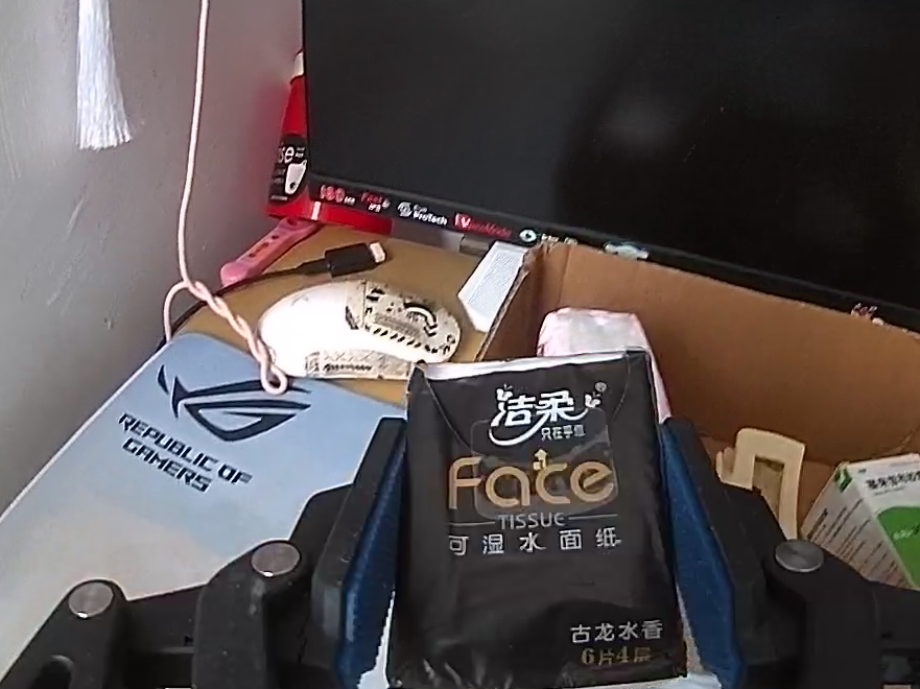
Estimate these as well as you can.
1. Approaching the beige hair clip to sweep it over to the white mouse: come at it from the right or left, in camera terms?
Right.
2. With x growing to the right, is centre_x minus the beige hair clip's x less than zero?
Yes.
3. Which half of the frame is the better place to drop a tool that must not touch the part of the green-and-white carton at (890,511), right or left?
Left.
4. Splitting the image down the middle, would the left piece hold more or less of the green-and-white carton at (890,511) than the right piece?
Less.
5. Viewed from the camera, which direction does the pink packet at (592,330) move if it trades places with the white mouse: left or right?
Left.
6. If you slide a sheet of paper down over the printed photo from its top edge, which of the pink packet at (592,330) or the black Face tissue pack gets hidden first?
The pink packet.
